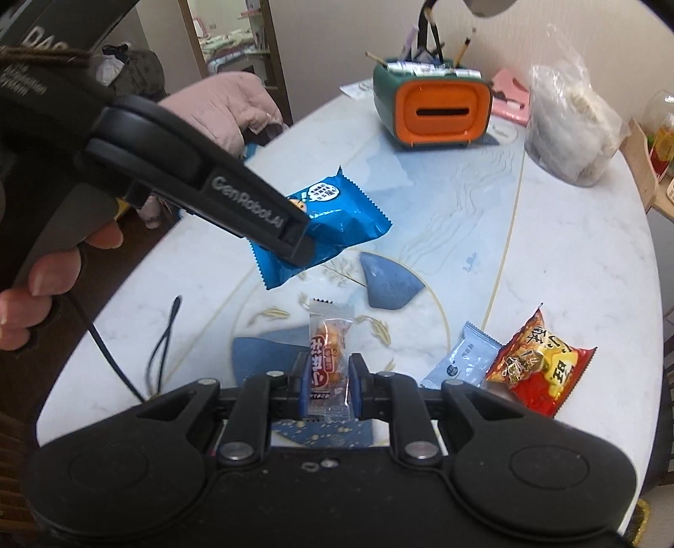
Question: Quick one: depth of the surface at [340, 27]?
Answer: 787 millimetres.

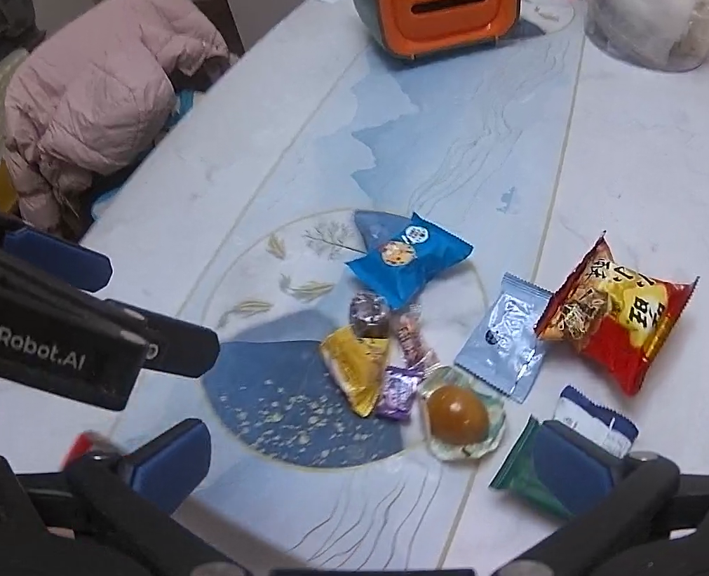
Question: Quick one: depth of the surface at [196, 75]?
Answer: 1115 millimetres.

